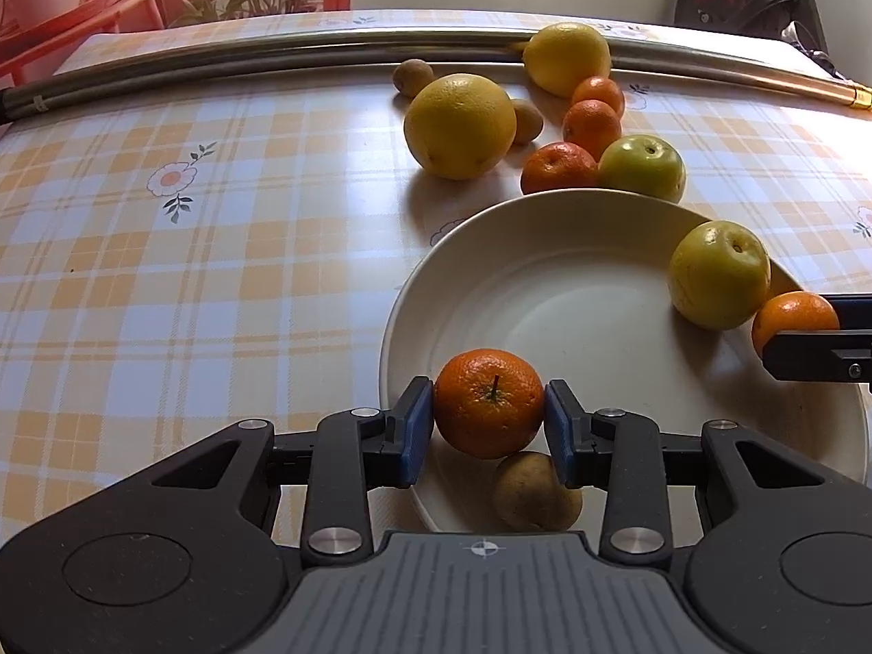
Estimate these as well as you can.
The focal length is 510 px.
A crop window is centered on the brown kiwi at (536, 494). To re-center it on the metal pole at (221, 63), which way should it slide, left or right? Return JSON.

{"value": "left"}

Would a camera move just long enough to touch the metal pole at (221, 63) be too short to touch the brown kiwi at (536, 494)? Return JSON.

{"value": "no"}

In Hebrew reading order, which of the grapefruit at (460, 125) or the metal pole at (221, 63) would be read first? Return JSON.

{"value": "the grapefruit"}

To set a sponge in the opposite half of the image from the lemon at (568, 57), should the robot put it in the left or right half? Return JSON.

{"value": "left"}

